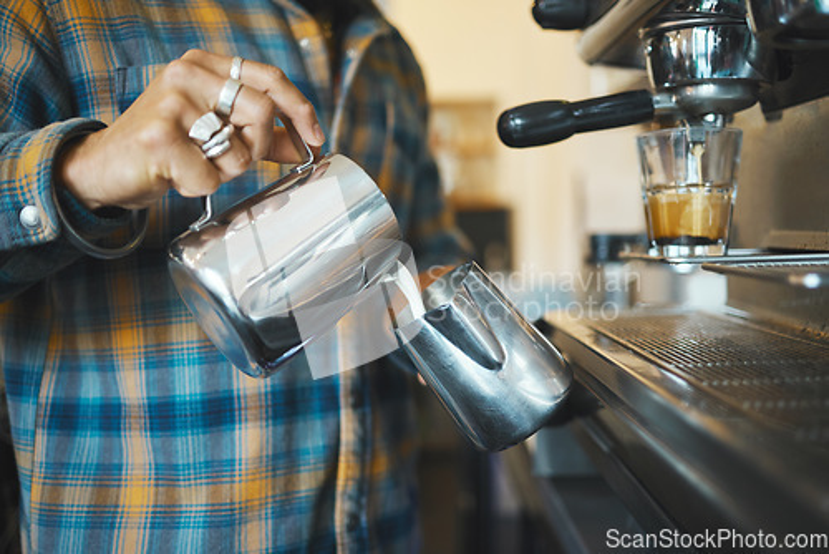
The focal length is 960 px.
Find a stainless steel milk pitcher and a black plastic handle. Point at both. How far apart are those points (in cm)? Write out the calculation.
Stainless steel milk pitcher: at (286, 261), depth ≈ 54.9 cm
Black plastic handle: at (572, 118), depth ≈ 62.1 cm
Gap across the image ≈ 19.9 cm
Depth gap = 62.1 - 54.9 = 7.2 cm
Total distance = √(gap across the image² + depth gap²) = √(19.9² + 7.2²) = 21.2 cm
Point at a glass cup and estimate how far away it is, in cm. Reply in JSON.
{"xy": [688, 188], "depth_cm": 65.2}
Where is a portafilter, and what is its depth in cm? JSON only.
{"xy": [677, 78], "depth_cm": 61.0}
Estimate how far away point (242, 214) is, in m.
0.56
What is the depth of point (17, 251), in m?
0.59
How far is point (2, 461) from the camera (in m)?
0.93
